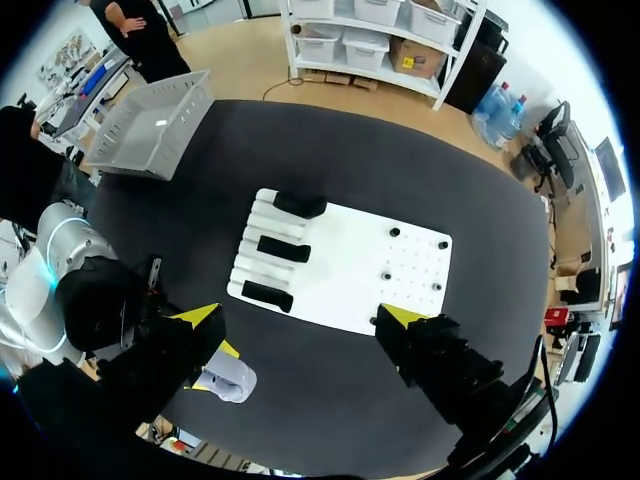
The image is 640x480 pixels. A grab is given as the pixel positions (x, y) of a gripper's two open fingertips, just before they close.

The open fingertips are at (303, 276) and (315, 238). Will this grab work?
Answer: Yes

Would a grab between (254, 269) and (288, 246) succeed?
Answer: No

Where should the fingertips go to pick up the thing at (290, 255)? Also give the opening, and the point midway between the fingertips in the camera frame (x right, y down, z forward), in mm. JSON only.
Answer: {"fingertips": [[281, 267], [290, 235]], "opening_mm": 42, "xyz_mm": [-27, 23, 264]}

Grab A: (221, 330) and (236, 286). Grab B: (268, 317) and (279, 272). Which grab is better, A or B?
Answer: B

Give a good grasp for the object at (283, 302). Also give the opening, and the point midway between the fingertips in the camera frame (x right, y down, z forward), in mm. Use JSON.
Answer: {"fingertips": [[266, 310], [275, 278]], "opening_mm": 43, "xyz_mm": [-46, 77, 254]}

